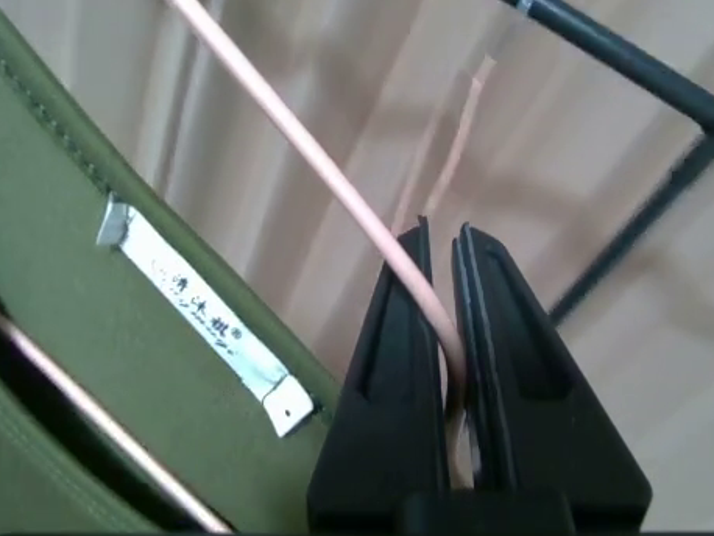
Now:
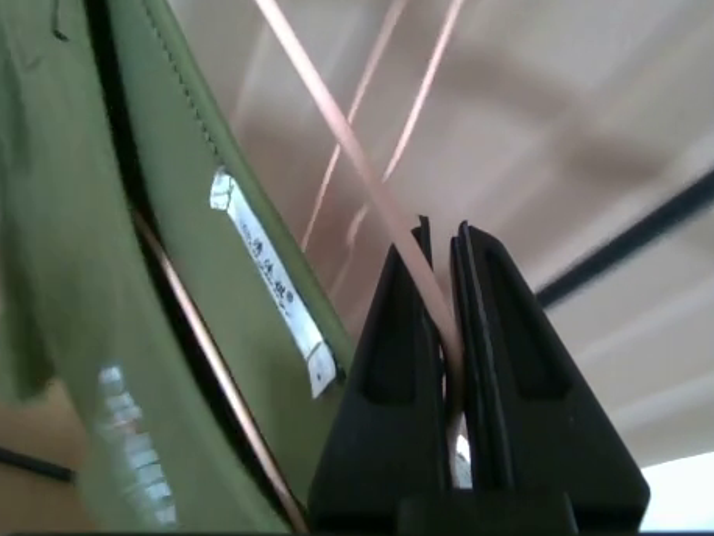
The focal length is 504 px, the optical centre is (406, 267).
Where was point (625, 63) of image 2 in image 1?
[607, 166]
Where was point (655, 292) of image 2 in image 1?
[680, 389]
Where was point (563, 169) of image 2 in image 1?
[572, 258]
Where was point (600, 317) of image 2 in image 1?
[632, 419]
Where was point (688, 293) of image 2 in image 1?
[713, 390]
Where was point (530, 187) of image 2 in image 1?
[547, 276]
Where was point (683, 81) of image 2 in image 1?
[656, 180]
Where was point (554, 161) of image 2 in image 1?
[564, 251]
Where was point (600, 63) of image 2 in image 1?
[588, 167]
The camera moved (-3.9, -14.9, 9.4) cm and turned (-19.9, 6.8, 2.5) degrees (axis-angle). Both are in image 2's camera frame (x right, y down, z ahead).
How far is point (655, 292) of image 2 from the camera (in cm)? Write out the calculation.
Same point in image 1: (680, 389)
Lens distortion: small
Without the rotation = (680, 389) rotated by (19.9, -6.8, -2.5) degrees = (603, 200)
Shift in y = 200 − 292 = -92 px
Pixels from centre = 200 − 267 = -67 px
Depth = (focal length × move down − pixels from centre × move ahead) / shift = (504 × (-14.9) − (-67) × 9.4) / (-92) = (-7509.6 − (-629.8)) / (-92) = -6879.8 / (-92) = 74.8 cm
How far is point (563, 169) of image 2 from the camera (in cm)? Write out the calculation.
Same point in image 1: (572, 258)
Lens distortion: small
Without the rotation = (572, 258) rotated by (19.9, -6.8, -2.5) degrees = (512, 71)
Shift in y = 71 − 169 = -98 px
Pixels from centre = 71 − 267 = -196 px
Depth = (focal length × move down − pixels from centre × move ahead) / shift = (504 × (-14.9) − (-196) × 9.4) / (-98) = (-7509.6 − (-1842.4)) / (-98) = -5667.2 / (-98) = 57.8 cm
